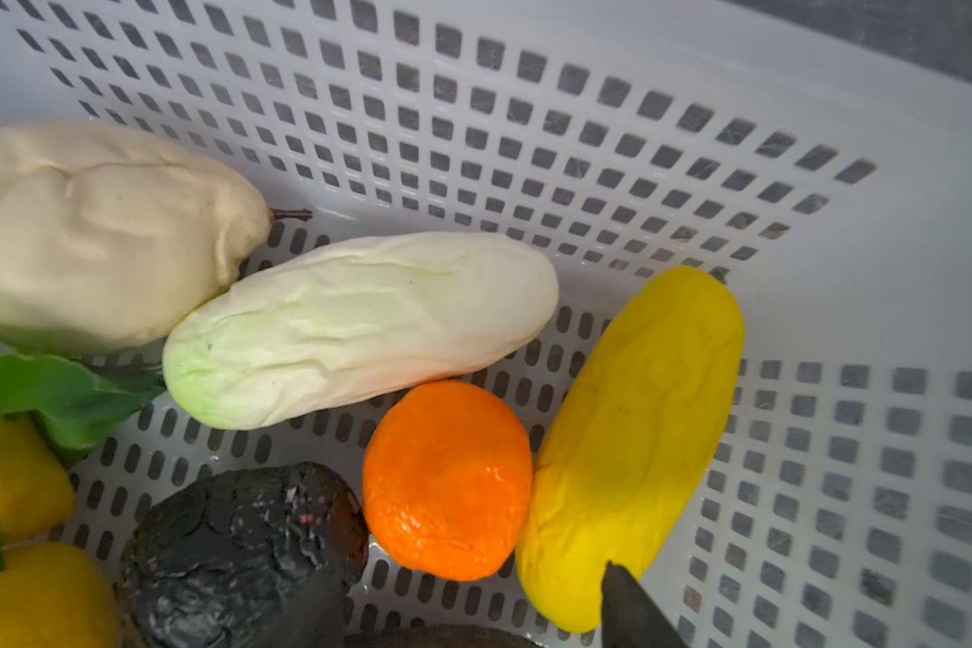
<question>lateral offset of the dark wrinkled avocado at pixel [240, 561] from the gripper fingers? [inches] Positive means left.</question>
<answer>2.5</answer>
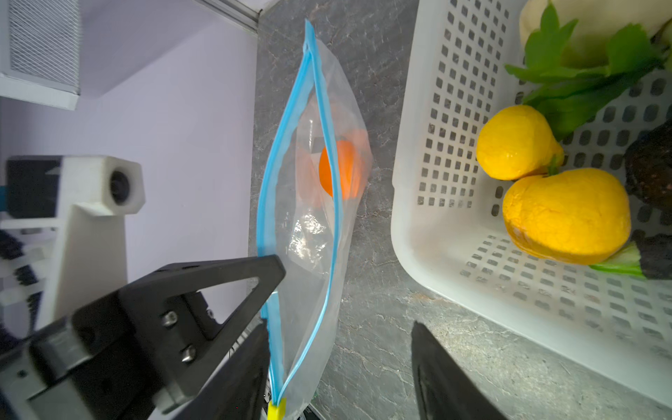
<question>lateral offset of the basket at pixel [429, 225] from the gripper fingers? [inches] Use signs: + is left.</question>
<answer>-2.9</answer>
